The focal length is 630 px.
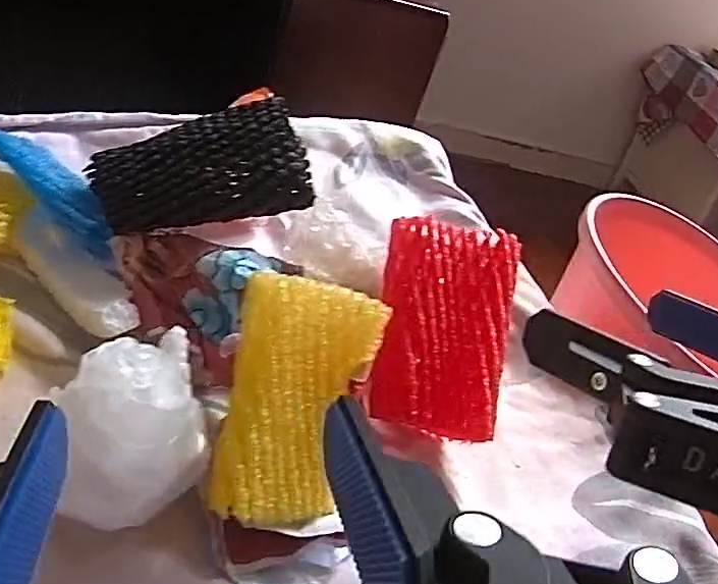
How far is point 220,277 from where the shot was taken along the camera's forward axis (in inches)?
9.57

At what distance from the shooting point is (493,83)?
1.577 m

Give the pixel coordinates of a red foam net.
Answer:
[447, 329]

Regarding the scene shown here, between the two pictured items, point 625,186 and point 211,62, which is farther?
point 625,186

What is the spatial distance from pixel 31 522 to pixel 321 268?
211 millimetres

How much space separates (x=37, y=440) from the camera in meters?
0.095

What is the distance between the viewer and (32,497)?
8.7 centimetres

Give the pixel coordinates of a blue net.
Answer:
[42, 187]

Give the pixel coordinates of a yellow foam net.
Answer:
(284, 380)

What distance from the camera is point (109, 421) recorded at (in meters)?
0.169

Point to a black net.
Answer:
[205,176]

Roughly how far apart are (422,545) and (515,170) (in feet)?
5.871

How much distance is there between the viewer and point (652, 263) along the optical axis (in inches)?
19.85

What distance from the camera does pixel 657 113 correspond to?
1673mm

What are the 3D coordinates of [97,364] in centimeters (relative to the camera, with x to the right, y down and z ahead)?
(-7.8, 2.3, 17.7)

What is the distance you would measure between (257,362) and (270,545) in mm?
68

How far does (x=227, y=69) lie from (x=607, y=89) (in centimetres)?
132.2

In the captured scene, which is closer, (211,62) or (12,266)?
(12,266)

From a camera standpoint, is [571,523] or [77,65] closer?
[571,523]

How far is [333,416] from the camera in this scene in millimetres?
116

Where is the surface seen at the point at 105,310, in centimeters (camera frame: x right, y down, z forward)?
(-10.0, 0.8, 23.4)
